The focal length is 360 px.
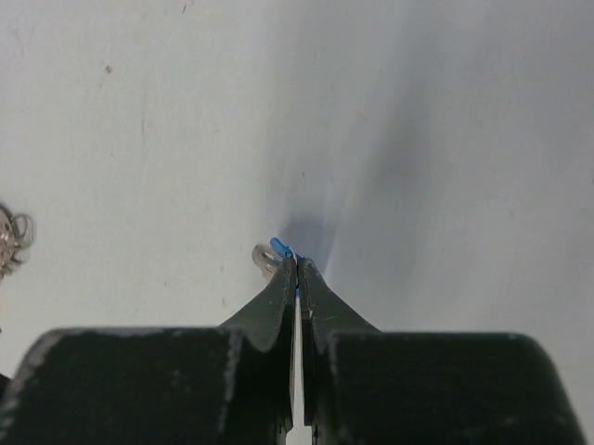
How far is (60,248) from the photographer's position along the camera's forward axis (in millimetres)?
236

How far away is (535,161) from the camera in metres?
0.142

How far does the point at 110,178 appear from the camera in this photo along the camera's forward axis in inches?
8.29

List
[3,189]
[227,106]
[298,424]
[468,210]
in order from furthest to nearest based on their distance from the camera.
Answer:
[3,189]
[298,424]
[227,106]
[468,210]

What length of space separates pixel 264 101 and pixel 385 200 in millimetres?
74

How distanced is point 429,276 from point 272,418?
0.118 meters

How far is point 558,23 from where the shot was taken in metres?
0.131

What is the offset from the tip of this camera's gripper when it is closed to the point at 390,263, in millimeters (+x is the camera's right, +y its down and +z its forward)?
(43, 1, 20)

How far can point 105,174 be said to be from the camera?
0.211 m

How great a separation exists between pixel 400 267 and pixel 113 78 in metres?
0.181

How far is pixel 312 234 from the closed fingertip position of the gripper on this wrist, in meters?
0.032

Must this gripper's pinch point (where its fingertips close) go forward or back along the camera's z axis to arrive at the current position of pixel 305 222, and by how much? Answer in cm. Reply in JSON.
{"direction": "forward", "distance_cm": 2.9}

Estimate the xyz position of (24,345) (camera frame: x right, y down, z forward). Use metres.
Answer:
(-0.209, 0.091, 0.271)

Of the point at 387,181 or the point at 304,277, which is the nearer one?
the point at 304,277

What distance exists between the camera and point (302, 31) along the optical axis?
159 mm

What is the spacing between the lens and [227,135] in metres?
0.181

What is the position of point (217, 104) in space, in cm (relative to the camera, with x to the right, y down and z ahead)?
(-4.2, -6.0, 18.0)

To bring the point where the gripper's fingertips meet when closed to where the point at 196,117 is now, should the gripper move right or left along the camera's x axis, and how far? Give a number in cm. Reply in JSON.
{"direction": "left", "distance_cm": 5.2}

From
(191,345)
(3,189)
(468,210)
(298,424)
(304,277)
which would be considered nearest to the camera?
(191,345)

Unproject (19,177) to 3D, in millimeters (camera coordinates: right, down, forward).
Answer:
(-185, -31, 234)

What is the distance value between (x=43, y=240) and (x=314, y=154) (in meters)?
0.197

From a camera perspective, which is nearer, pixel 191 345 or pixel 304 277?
pixel 191 345

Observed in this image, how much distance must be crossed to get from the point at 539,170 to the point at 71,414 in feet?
0.538

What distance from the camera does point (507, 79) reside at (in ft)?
0.456

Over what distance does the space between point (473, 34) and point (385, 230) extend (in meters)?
0.086

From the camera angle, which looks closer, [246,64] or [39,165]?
[246,64]

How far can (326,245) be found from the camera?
177mm
